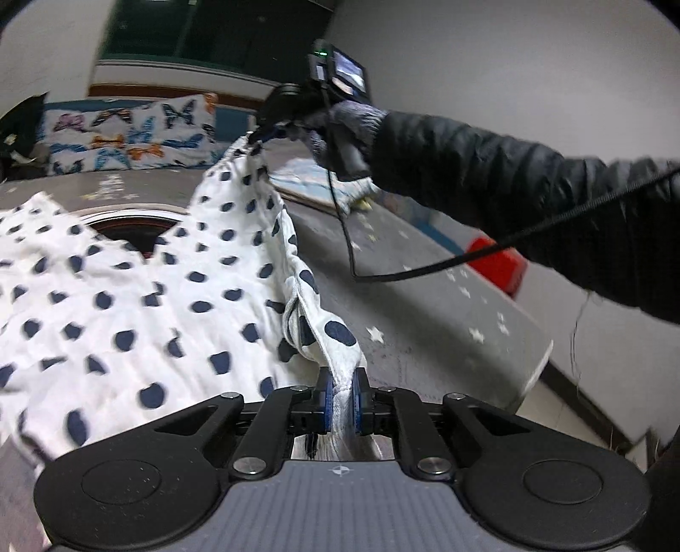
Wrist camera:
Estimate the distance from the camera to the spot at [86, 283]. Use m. 0.2m
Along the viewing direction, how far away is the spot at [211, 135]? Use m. 1.7m
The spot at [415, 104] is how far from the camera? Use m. 1.9m
